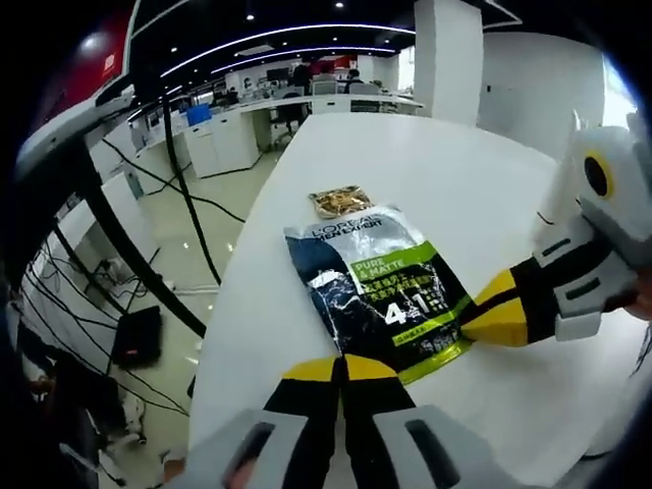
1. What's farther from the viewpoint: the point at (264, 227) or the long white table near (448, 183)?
The long white table near (448, 183) sits farther back.
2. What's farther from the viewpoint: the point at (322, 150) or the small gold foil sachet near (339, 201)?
The point at (322, 150) sits farther back.
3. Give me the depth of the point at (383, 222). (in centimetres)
Somewhere near 19.9 centimetres.
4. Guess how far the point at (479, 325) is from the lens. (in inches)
Estimated at 4.2 inches.
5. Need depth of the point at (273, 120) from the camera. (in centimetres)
253.4 centimetres, roughly.
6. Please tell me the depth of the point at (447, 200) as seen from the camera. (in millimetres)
247 millimetres or so.
